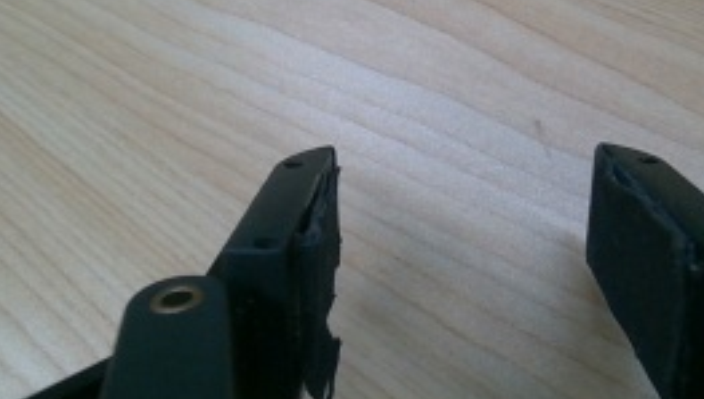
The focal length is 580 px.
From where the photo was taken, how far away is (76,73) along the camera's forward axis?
0.158 meters

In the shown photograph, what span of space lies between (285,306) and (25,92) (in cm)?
12.5

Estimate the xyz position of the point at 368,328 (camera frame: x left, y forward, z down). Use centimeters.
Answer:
(-0.3, 11.5, 2.5)

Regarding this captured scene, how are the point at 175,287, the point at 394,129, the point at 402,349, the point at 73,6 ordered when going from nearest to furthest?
the point at 175,287
the point at 402,349
the point at 394,129
the point at 73,6

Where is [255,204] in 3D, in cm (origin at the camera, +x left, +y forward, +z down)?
(1.2, 7.9, 0.1)

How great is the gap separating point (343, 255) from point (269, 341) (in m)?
0.053

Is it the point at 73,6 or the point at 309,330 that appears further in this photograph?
the point at 73,6

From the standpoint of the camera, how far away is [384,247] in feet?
0.398

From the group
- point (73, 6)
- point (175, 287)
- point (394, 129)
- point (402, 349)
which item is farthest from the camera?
point (73, 6)

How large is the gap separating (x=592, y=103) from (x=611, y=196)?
0.049 metres

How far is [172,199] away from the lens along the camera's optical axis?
13.6 cm

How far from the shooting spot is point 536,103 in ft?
0.420

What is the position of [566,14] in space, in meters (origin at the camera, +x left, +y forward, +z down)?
(-0.053, 0.137, -0.046)

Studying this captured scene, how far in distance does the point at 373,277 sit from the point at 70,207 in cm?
7.3

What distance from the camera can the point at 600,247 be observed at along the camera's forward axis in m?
0.094

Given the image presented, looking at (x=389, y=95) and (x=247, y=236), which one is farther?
(x=389, y=95)

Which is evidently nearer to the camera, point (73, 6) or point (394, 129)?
point (394, 129)

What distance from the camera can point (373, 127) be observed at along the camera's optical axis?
0.134m

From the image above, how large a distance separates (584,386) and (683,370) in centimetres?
3.7

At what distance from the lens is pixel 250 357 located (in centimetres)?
7.1

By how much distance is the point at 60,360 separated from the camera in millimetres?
125

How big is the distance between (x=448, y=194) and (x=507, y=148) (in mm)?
17

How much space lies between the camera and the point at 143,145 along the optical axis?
14.4 centimetres
